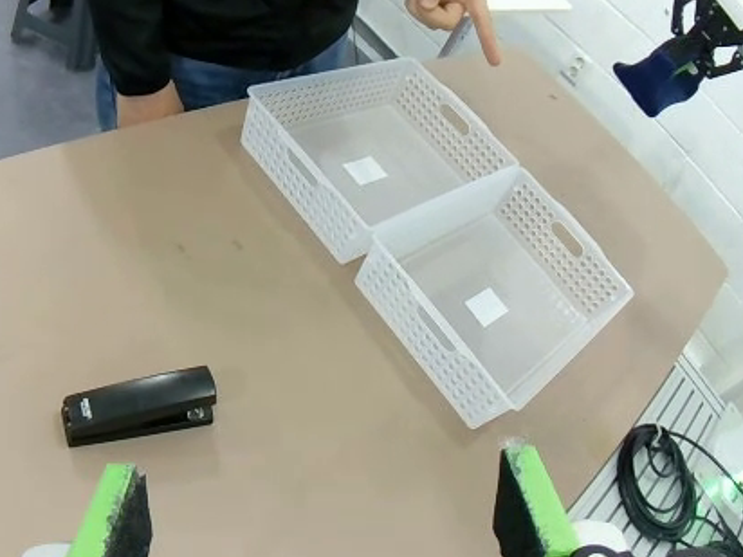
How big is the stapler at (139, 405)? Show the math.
Actual span ≈ 11.6 cm
Opposite edges: (61, 419), (214, 393)
Span in pixels = √((214 − 61)² + (419 − 393)²) = 155 px
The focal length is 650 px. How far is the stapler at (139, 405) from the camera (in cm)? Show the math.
Distance from the camera = focal length × actual span / span in pixels = 650 × 11.6 / 155 = 48.6 cm
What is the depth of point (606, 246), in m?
0.883
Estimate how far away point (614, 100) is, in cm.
188.2
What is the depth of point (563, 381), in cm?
69.4
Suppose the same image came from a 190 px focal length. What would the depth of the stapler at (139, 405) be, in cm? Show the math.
Distance from the camera = focal length × actual span / span in pixels = 190 × 11.6 / 155 = 14.2 cm
